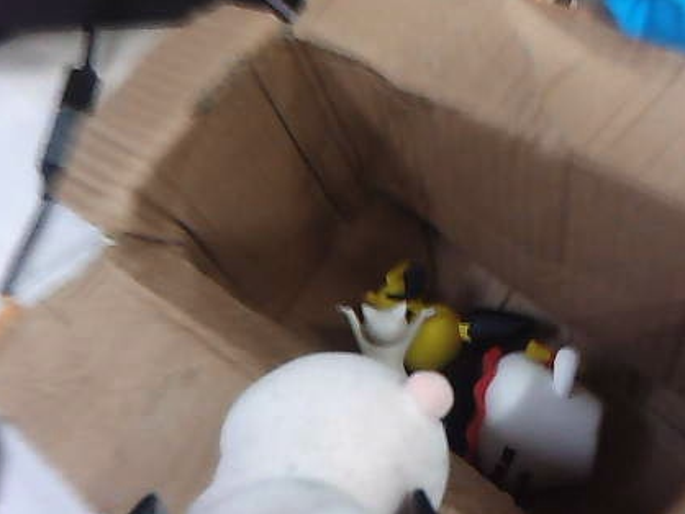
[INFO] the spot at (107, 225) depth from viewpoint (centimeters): 25.7
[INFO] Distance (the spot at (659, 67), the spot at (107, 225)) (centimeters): 18.7
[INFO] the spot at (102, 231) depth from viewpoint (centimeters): 25.8
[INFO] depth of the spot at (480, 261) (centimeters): 32.1
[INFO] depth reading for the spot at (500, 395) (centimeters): 28.6
